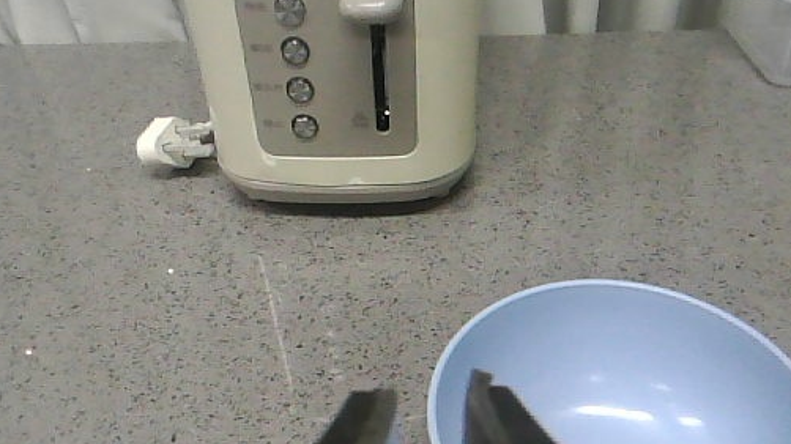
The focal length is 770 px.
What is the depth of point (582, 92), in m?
0.554
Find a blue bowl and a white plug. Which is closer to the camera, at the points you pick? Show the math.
Blue bowl: pixel (673, 403), depth ≈ 31.5 cm
White plug: pixel (174, 144), depth ≈ 46.4 cm
Compare the depths: 31.5 < 46.4
Closer to the camera: blue bowl
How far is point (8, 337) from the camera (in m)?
0.371
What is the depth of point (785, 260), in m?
0.407
